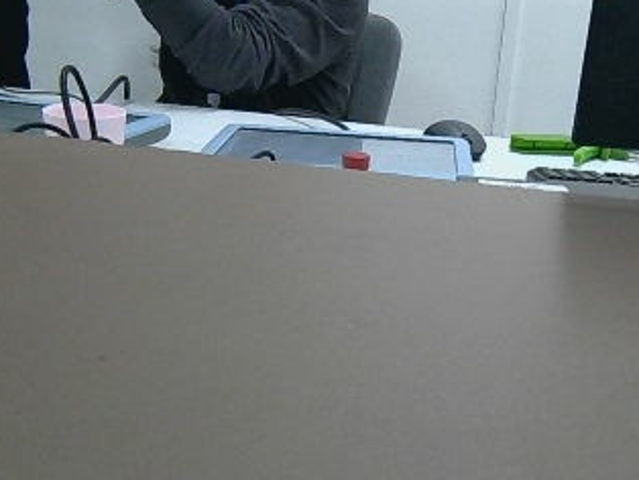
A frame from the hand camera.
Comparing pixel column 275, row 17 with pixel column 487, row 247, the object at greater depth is pixel column 275, row 17.
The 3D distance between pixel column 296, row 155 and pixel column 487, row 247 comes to 51.3 centimeters.
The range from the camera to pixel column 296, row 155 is 103.0 centimeters.
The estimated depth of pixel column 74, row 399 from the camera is 35.1 centimeters.
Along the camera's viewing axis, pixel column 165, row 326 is 41.6 centimeters out.
